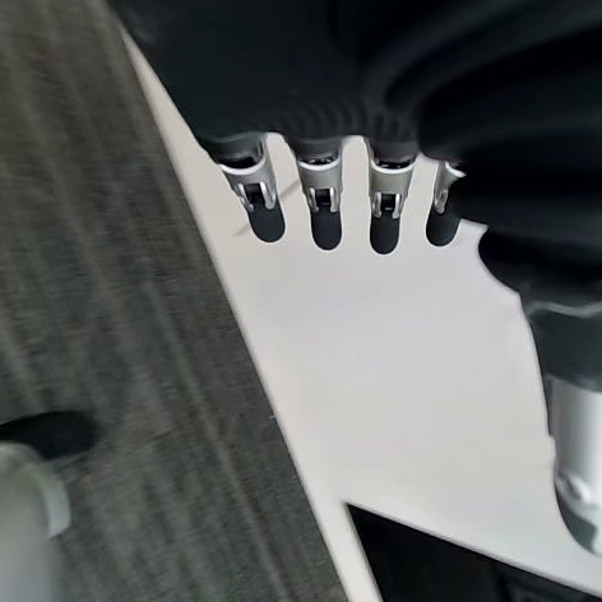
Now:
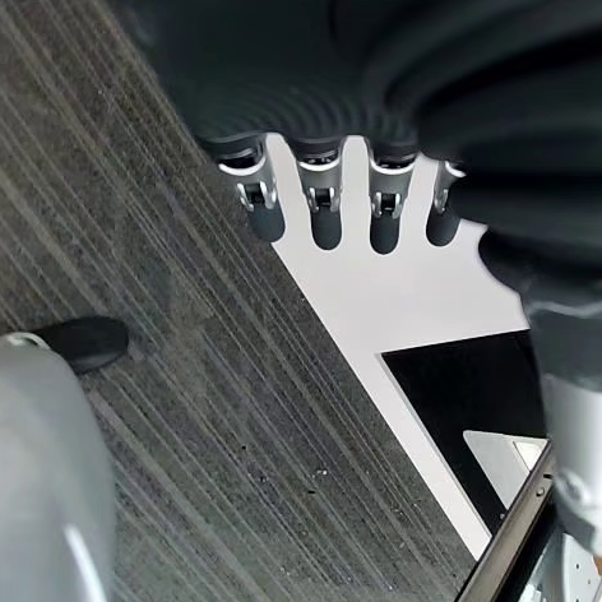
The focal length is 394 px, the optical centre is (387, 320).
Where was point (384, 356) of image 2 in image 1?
[350, 509]
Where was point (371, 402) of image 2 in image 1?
[324, 539]
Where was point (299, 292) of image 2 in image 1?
[268, 409]
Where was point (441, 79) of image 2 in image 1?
on the gripper
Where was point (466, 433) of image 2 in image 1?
out of view
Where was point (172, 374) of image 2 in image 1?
[104, 499]
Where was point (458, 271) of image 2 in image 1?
[441, 469]
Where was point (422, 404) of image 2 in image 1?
[378, 568]
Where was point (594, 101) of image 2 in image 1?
on the gripper
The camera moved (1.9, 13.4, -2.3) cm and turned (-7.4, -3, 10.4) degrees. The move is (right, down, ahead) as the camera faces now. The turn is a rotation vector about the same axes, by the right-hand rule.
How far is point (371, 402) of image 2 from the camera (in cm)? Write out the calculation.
In image 1: (324, 539)
Lens distortion: small
Corrected for the turn = (324, 539) rotated by (7.4, 3, -10.4) degrees = (381, 481)
Parallax in y = 481 - 402 = 79 px
Pixels from centre = 481 - 320 = 161 px
Depth = (focal length * move down - pixels from centre * move ahead) / parallax = (394 * 13.4 - 161 * (-2.3)) / 79 = (5279.6 - (-370.3)) / 79 = 5649.9 / 79 = 71.5 cm
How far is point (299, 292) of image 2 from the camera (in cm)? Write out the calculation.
In image 1: (268, 409)
Lens distortion: small
Corrected for the turn = (268, 409) rotated by (7.4, 3, -10.4) degrees = (305, 374)
Parallax in y = 374 - 292 = 82 px
Pixels from centre = 374 - 320 = 54 px
Depth = (focal length * move down - pixels from centre * move ahead) / parallax = (394 * 13.4 - 54 * (-2.3)) / 82 = (5279.6 - (-124.2)) / 82 = 5403.8 / 82 = 65.9 cm
